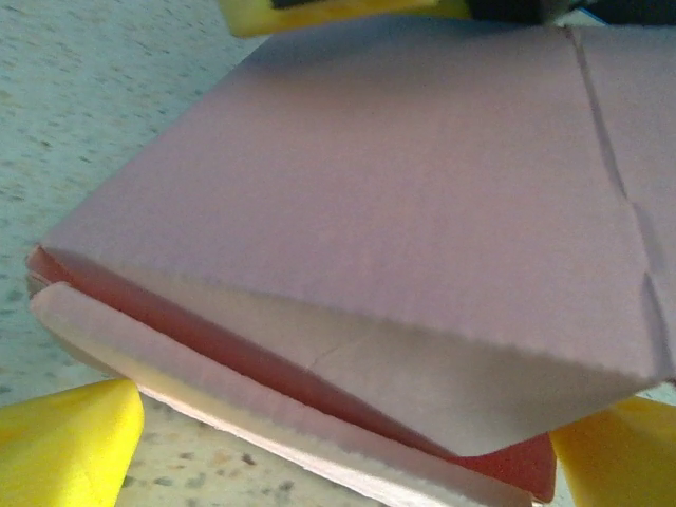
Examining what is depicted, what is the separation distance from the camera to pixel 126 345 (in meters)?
0.070

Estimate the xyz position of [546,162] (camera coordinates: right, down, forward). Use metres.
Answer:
(0.041, -0.018, 0.081)

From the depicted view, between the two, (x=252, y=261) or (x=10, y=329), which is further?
(x=10, y=329)

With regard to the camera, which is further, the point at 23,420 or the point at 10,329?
the point at 10,329

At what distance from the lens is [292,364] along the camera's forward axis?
73 millimetres

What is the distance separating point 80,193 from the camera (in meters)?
0.135

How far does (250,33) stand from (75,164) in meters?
0.083

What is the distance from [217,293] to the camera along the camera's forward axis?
0.221 feet

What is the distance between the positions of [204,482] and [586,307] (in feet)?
0.305

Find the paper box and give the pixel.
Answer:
[401, 189]

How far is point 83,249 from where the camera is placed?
0.070 metres

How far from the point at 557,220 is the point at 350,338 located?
0.042m

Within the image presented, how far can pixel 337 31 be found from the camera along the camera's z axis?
12.5 centimetres

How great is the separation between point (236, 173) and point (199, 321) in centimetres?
3.0

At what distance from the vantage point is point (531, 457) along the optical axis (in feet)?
0.300

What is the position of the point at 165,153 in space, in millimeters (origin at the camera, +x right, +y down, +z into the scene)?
(-36, -21, 85)

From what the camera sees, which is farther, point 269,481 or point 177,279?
point 269,481

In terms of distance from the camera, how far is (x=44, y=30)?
0.176 meters
